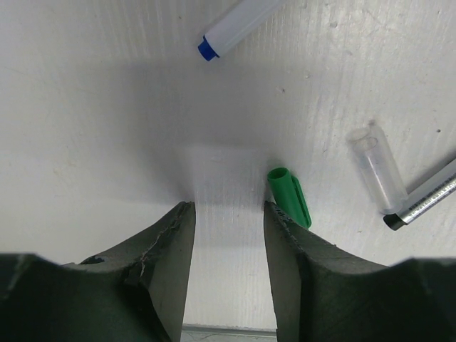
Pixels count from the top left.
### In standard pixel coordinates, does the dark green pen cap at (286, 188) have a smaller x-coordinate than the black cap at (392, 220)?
yes

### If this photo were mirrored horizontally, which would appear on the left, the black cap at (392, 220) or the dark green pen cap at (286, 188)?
the black cap

